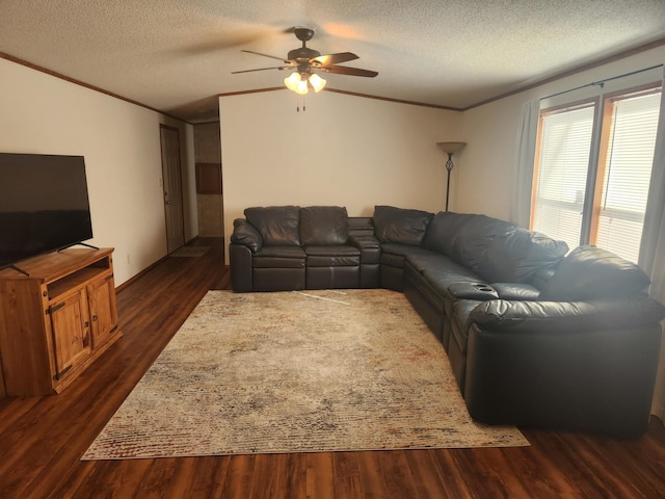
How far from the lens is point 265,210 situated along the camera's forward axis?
215 inches

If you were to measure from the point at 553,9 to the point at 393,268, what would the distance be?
3.12m

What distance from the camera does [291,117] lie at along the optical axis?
5758 millimetres

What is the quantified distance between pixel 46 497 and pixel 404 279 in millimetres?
3709

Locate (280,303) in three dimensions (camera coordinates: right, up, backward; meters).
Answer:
(-0.57, -0.58, -4.50)

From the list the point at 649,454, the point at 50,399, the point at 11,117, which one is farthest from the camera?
the point at 11,117

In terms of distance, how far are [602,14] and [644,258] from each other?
1475mm

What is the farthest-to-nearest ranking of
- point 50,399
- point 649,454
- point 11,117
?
point 11,117 > point 50,399 > point 649,454

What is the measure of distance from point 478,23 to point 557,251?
1.81 meters

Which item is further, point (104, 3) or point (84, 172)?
point (84, 172)

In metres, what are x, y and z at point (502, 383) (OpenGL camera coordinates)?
(0.95, -0.74, -2.30)

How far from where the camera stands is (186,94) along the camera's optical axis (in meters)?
5.27

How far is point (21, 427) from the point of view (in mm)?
2326

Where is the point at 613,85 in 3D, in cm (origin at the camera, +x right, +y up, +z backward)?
(206, 120, -303)

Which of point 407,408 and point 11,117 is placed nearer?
point 407,408

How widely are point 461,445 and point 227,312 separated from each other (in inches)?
105

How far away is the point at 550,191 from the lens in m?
3.92

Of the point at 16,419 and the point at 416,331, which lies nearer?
the point at 16,419

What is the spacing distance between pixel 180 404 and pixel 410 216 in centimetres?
378

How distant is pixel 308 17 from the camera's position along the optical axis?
2.86 meters

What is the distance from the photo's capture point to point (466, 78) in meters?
4.20

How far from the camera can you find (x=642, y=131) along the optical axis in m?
2.85

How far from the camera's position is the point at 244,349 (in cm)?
333
